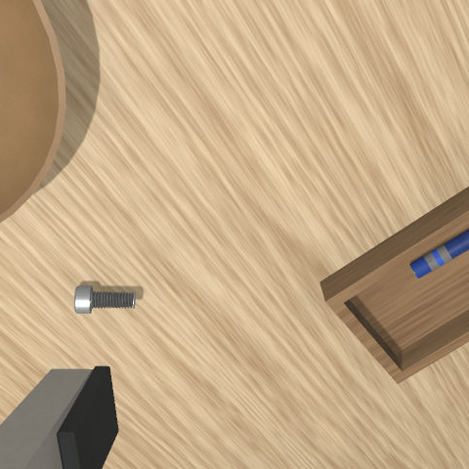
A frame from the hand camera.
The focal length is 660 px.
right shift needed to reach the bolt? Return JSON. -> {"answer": false}
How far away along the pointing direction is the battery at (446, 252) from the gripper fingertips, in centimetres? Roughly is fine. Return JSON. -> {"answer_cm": 28}
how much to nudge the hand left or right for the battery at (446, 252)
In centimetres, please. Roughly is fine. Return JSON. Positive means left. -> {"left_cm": -7}
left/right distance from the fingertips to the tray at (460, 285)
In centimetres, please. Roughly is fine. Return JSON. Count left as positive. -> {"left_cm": -8}
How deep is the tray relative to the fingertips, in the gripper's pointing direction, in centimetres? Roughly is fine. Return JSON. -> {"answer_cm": 29}
